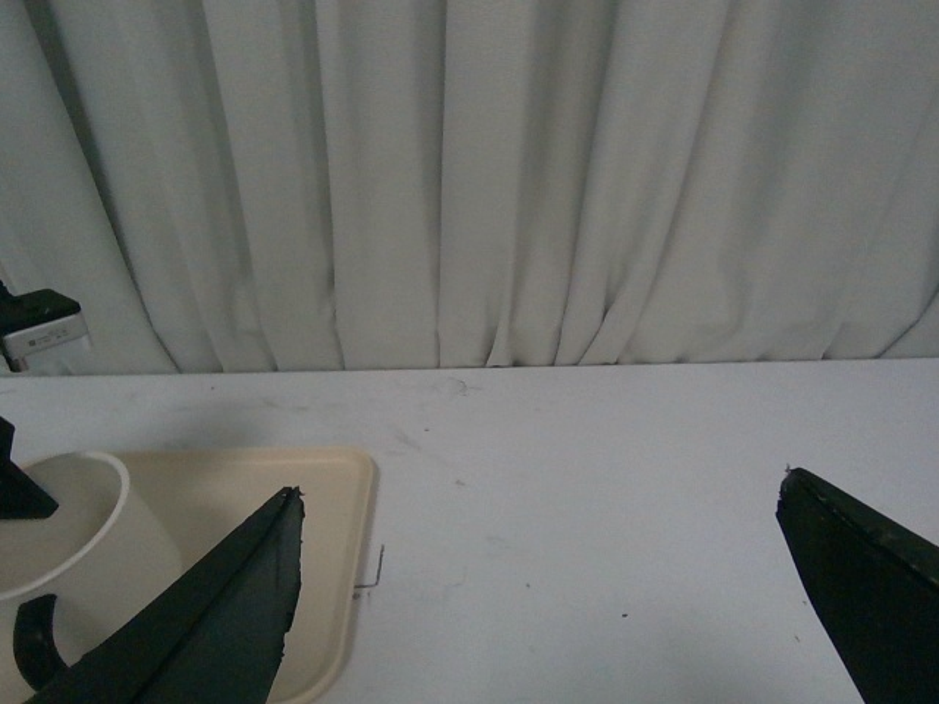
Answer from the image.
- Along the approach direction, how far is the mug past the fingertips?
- 0.118 m
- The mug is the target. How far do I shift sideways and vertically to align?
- left by 0.185 m and down by 0.151 m
